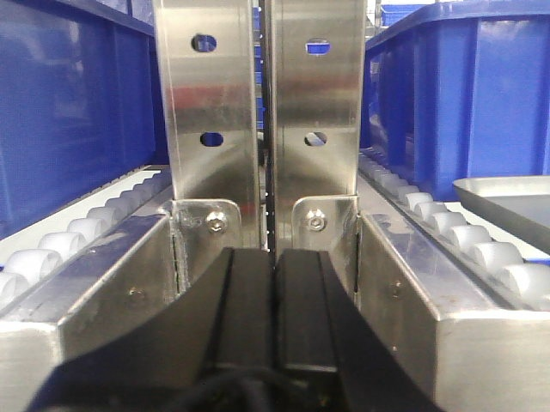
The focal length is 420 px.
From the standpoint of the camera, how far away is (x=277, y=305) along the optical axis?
0.088m

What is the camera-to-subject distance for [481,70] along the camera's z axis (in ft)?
1.156

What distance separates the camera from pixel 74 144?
37.7 centimetres

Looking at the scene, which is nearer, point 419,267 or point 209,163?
point 419,267

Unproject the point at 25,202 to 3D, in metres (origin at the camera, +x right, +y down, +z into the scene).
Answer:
(-0.171, 0.012, 0.306)

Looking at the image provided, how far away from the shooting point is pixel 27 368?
0.130 meters

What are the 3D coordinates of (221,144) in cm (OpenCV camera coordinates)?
(-2.3, -2.3, 22.6)

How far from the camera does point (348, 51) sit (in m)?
0.223

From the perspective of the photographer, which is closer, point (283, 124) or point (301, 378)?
point (301, 378)

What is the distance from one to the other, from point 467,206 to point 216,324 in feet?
1.144

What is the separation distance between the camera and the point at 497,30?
34.2 centimetres

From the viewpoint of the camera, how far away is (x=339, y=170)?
0.249m

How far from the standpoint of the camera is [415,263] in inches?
7.31

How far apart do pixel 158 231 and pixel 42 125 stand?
0.528 ft

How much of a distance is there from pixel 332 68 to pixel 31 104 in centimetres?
21.8

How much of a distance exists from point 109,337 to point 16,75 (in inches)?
8.13

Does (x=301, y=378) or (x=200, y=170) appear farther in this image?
(x=200, y=170)

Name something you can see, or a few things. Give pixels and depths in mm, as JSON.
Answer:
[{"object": "flat silver tray", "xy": [508, 196], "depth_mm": 357}]
